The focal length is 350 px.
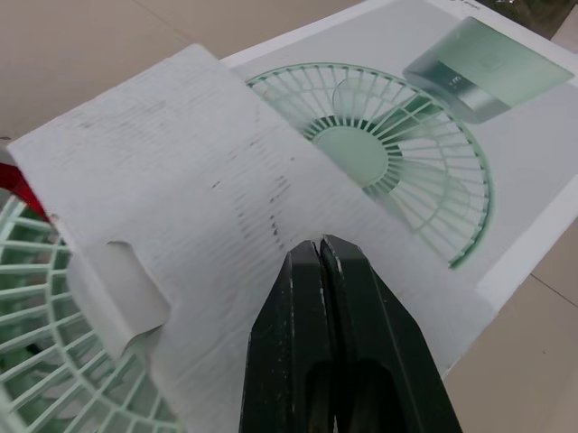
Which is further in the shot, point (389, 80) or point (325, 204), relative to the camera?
point (389, 80)

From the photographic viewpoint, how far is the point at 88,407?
0.096 m

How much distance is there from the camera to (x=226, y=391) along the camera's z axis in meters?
0.082

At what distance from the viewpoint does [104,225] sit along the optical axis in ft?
0.341

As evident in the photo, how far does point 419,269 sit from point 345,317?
0.047 metres

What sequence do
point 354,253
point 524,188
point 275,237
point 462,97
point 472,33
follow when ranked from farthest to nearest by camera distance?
1. point 472,33
2. point 462,97
3. point 524,188
4. point 275,237
5. point 354,253

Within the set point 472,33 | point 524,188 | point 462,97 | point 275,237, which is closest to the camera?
point 275,237

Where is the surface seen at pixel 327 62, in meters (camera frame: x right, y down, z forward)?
(0.018, -0.072, 0.163)

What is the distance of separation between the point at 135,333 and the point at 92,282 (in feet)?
0.064

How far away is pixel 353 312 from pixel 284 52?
140mm

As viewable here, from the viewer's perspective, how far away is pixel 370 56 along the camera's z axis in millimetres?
169

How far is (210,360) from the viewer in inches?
3.40

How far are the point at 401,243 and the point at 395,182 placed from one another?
0.086ft

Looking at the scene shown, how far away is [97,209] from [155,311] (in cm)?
4.0

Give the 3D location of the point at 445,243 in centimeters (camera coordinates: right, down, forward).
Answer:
(5.0, 0.8, 11.1)

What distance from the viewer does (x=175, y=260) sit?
0.328 ft

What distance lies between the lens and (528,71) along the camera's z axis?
17.3cm

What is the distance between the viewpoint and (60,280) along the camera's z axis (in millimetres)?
116

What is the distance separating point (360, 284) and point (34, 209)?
106 millimetres

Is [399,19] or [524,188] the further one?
[399,19]

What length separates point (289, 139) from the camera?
12.8 cm

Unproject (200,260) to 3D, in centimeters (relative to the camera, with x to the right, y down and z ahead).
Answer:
(-2.5, 1.2, 10.0)

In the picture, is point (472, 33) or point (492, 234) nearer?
point (492, 234)
